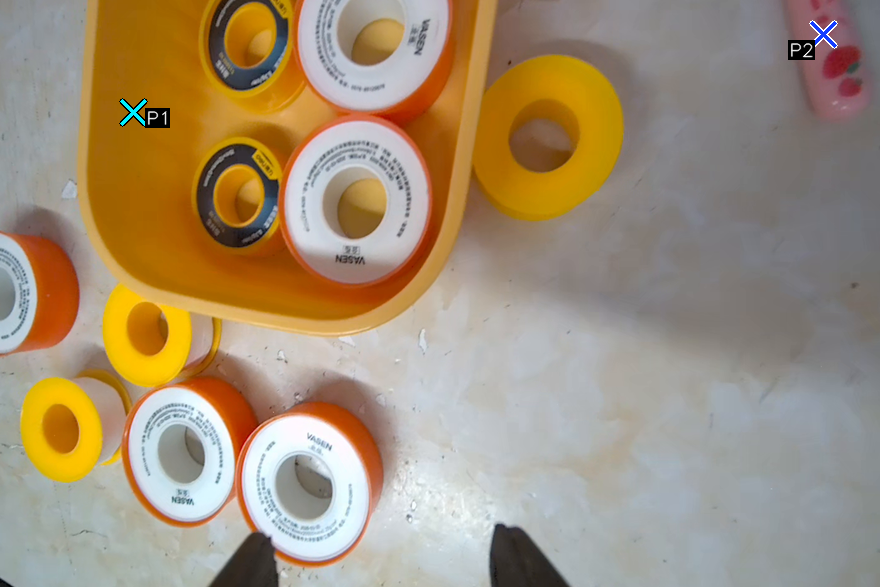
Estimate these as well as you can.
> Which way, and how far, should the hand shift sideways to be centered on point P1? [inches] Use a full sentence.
The horizontal offset in the image from the tool tip to point P1 is 4.8 inches to the left.
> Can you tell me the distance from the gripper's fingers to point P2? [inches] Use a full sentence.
The Euclidean distance from the gripper fingertips to point P2 is 9.1 inches.
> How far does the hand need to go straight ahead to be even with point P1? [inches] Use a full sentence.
To be level with point P1, the gripper must still advance 6.2 inches.
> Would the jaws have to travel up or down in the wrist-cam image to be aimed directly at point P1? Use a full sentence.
For the jaws to point directly at point P1, the camera frame direction is up.
